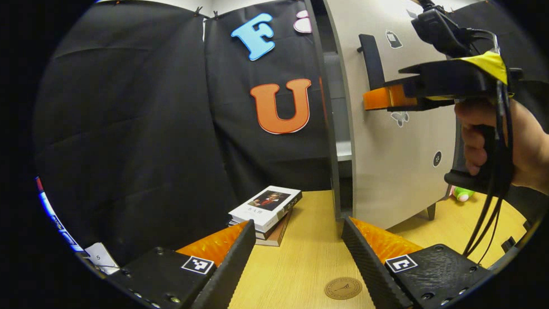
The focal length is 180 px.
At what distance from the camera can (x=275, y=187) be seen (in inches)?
29.84

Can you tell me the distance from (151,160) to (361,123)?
792 mm

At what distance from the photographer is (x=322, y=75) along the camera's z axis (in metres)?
0.345

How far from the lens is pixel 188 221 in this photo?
0.775 metres

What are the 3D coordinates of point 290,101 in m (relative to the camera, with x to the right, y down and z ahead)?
(0.075, -0.289, 0.825)

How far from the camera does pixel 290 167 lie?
0.913 meters

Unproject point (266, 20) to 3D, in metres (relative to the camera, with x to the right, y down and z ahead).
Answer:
(-0.083, -0.832, 0.722)

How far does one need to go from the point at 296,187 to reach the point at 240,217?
44.5cm

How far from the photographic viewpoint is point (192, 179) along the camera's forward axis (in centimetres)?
81.4

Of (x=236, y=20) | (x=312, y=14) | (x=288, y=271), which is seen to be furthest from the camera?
(x=236, y=20)

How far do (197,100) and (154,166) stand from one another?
1.381 ft

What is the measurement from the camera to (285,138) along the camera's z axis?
2.883 ft

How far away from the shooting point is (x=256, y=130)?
0.911 m

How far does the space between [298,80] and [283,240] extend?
0.789 meters

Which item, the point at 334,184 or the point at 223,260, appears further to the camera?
the point at 334,184

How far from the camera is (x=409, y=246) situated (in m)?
0.074

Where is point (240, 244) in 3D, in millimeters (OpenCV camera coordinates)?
(-27, 72, 111)

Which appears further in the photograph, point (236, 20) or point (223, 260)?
point (236, 20)

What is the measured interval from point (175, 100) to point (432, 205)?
115.2 centimetres

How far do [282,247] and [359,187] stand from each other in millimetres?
424

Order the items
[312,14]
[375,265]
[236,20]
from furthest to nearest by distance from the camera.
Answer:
[236,20]
[312,14]
[375,265]

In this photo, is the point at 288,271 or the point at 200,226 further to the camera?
the point at 200,226

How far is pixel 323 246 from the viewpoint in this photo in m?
0.496
